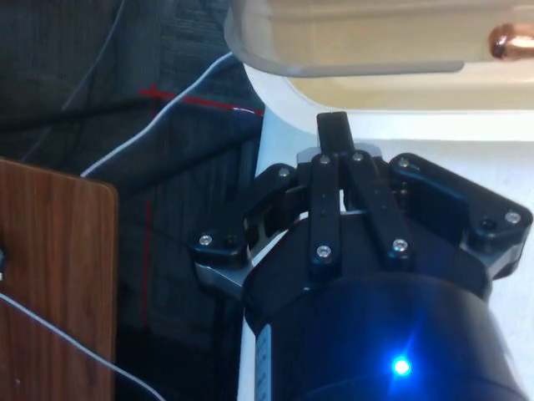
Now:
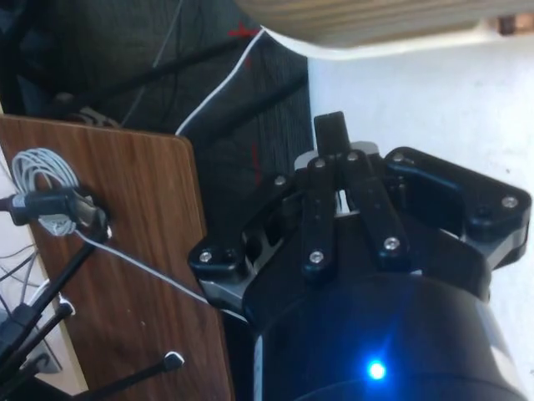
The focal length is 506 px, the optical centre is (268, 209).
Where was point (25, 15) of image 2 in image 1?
out of view
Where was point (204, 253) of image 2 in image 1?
moved
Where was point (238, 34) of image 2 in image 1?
[149, 94]
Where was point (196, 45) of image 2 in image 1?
[103, 97]
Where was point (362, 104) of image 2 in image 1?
hidden
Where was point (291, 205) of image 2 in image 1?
moved
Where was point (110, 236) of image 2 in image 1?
[2, 279]
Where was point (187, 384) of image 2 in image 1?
out of view
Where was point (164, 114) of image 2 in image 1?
[55, 159]
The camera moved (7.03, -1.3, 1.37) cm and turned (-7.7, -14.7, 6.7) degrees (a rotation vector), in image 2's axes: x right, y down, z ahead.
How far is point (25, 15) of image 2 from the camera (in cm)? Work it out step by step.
In image 1: out of view, so can't triangulate
Estimated depth ~ 153.3 cm
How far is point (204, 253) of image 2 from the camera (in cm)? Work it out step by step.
In image 1: it moved, so can't triangulate
Estimated depth ~ 16.3 cm
